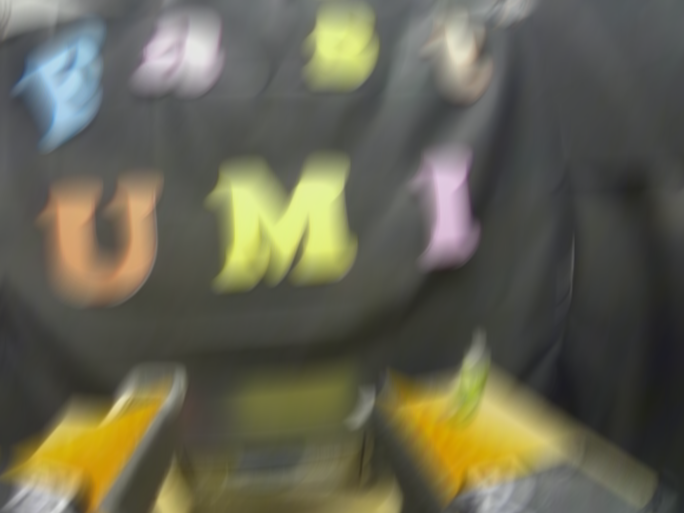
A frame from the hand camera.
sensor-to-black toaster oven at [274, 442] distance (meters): 0.458
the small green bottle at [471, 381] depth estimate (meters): 0.736
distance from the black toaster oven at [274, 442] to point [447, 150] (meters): 0.942
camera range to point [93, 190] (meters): 0.816
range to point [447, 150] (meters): 1.028
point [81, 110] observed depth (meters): 0.785
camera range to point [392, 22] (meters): 0.977
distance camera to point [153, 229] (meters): 0.865
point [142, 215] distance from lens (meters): 0.856
